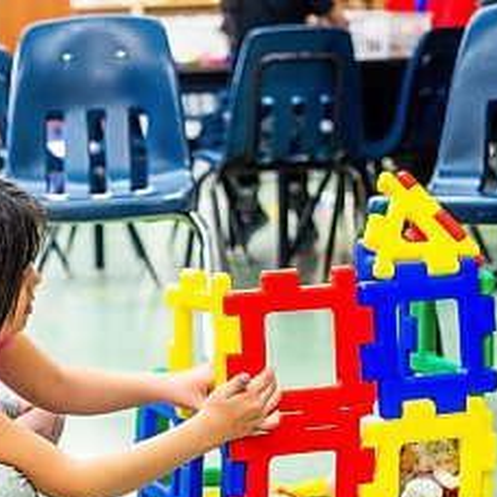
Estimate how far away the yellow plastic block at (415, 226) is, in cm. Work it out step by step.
Endpoints: (362, 244), (478, 245)
Physical size ~ 16.4 cm
Size in the image = sqrt((478 - 362)**2 + (245 - 244)**2) = 116 px
Focal length ~ 1480 px
Distance from the camera = focal length * physical size / size in the image = 1480 * 16.4 / 116 = 209.2 cm
